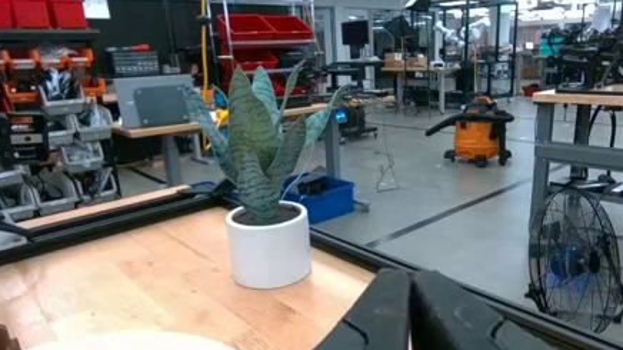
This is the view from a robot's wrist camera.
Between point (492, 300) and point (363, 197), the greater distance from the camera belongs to point (363, 197).
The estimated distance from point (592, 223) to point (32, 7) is 263 cm.
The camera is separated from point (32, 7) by 223 cm.
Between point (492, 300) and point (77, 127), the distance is 271 cm.
